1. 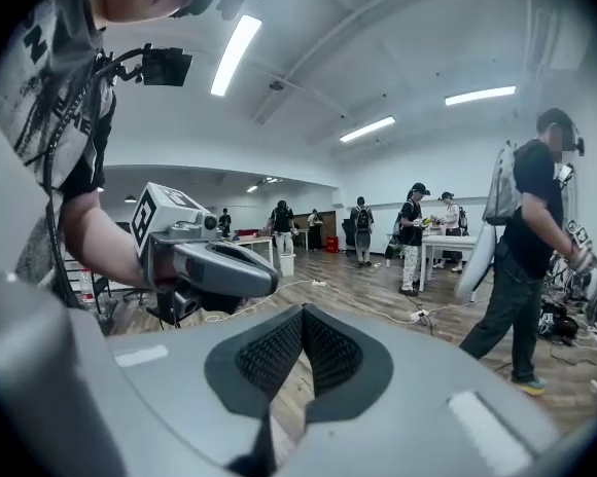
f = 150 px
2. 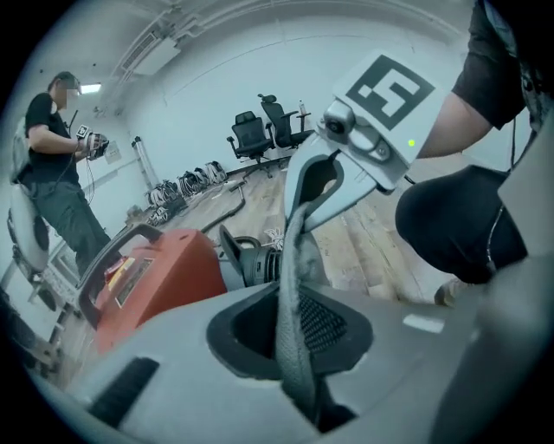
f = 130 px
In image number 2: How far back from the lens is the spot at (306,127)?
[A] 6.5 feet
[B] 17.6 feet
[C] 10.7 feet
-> [A] 6.5 feet
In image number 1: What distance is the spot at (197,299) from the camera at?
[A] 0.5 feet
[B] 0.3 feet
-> [A] 0.5 feet
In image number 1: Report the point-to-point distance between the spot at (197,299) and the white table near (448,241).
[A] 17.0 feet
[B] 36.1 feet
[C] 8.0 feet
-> [C] 8.0 feet
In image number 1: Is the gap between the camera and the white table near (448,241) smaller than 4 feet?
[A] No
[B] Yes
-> [A] No
